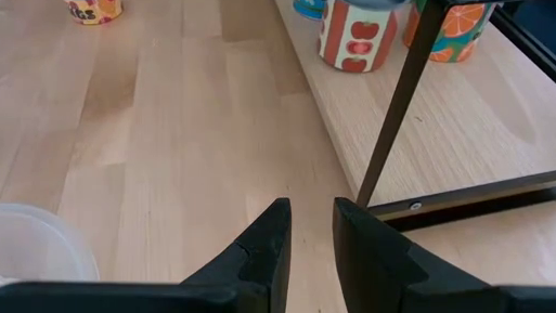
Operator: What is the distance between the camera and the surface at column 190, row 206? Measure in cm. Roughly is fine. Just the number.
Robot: 27
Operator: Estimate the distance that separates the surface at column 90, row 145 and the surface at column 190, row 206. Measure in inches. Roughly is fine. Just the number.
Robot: 4
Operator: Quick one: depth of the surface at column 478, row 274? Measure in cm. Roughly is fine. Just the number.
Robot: 23
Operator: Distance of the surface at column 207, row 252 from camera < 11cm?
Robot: no
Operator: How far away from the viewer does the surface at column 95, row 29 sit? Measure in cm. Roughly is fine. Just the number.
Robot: 41
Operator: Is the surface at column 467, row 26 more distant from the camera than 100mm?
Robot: yes
